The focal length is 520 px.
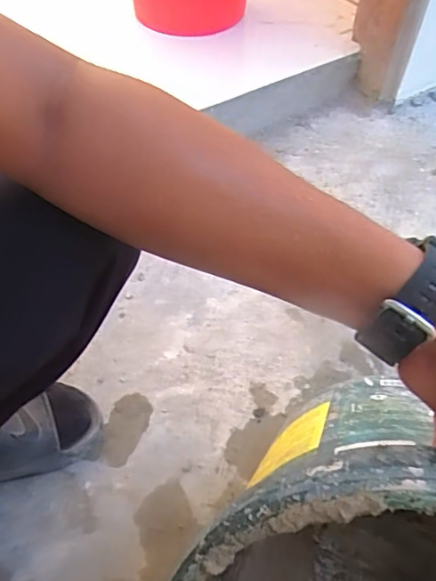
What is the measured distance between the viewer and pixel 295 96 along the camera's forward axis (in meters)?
1.010

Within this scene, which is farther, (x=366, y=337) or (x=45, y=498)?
(x=45, y=498)

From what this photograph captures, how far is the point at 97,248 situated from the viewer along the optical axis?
1.196 ft

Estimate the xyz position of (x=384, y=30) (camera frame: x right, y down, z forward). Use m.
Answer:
(0.330, -0.514, 0.988)

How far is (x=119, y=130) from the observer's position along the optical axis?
0.275 meters

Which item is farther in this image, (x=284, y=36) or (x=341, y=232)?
(x=284, y=36)

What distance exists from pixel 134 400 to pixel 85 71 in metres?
0.496

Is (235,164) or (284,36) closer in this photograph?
(235,164)

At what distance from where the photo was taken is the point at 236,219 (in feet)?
0.878

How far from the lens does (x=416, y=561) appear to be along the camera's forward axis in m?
0.450

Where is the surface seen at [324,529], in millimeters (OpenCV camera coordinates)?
(89, 201, 461)

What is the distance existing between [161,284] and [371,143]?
53.2 centimetres

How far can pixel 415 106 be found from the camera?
1119 millimetres

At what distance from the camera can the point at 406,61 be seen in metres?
1.034

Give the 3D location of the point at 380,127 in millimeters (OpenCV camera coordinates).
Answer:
(336, -338, 1053)

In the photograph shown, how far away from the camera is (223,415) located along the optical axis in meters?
0.695

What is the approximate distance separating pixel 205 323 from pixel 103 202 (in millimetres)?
494

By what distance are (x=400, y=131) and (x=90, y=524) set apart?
3.001 feet

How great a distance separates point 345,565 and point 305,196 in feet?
1.105

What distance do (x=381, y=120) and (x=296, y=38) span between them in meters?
0.253

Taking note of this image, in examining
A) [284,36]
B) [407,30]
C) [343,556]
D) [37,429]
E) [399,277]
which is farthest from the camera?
[284,36]

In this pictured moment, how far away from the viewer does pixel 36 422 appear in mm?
633

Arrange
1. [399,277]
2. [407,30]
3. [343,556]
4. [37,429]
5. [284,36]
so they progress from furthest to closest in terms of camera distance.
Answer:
[284,36], [407,30], [37,429], [343,556], [399,277]
